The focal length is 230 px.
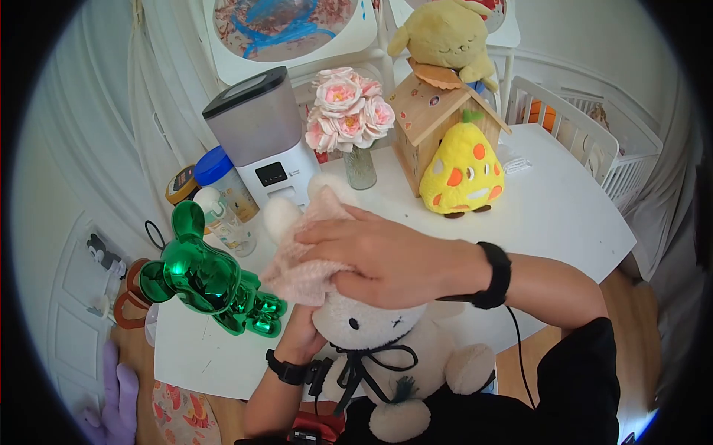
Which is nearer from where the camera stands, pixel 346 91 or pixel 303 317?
pixel 303 317

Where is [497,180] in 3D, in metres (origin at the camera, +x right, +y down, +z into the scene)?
(0.281, -0.078, 0.414)

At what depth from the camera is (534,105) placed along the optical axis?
678mm

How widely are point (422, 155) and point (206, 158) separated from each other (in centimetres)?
51.2

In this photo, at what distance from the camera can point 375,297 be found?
0.175 m

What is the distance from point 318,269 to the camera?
0.199 m

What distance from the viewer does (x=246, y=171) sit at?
448mm

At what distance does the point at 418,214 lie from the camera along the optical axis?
48.8 centimetres

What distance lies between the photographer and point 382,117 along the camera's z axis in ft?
1.374

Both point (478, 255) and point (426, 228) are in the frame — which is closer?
point (478, 255)

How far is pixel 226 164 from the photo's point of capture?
0.444 metres

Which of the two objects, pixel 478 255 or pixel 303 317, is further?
pixel 303 317

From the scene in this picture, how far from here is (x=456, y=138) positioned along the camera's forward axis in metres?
0.371

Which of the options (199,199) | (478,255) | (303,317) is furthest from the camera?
(199,199)

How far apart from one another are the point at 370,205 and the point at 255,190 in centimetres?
27.5

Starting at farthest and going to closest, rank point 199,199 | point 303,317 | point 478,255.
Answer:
1. point 199,199
2. point 303,317
3. point 478,255

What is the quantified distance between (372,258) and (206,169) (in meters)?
0.458

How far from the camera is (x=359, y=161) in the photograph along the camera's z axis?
515 millimetres

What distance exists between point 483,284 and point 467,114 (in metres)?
0.320

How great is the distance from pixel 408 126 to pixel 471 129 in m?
0.130

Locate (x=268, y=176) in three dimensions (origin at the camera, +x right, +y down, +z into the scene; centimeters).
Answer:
(-20.4, -8.9, 46.4)

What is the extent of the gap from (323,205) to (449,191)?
25.5 cm

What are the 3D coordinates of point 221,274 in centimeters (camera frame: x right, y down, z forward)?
(-19.0, 7.6, 25.8)
